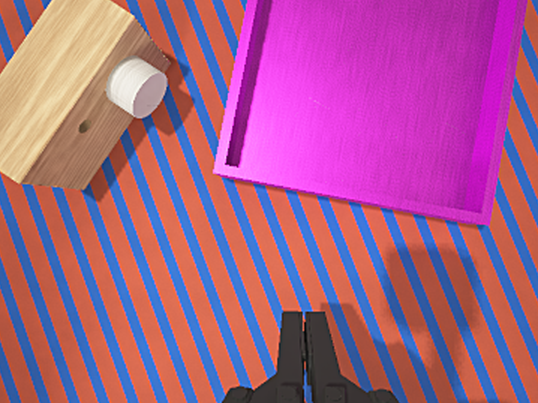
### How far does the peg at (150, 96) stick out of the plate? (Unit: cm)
1.7

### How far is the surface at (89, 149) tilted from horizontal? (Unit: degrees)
90

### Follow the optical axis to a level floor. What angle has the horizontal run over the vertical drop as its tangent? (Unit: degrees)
3

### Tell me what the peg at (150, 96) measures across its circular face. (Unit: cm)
2.9

